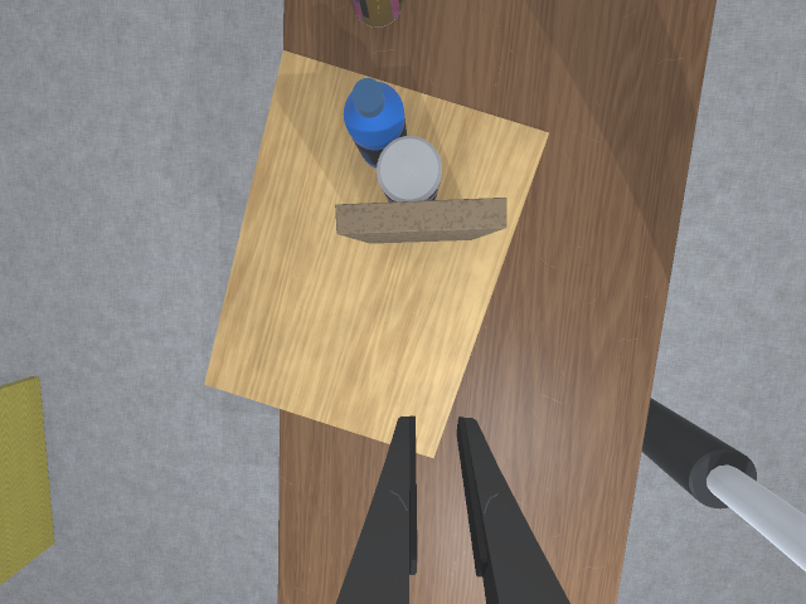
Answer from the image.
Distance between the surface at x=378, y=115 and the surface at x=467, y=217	14.9 cm
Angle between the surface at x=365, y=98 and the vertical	90°
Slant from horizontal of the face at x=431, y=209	0°
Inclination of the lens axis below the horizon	82°
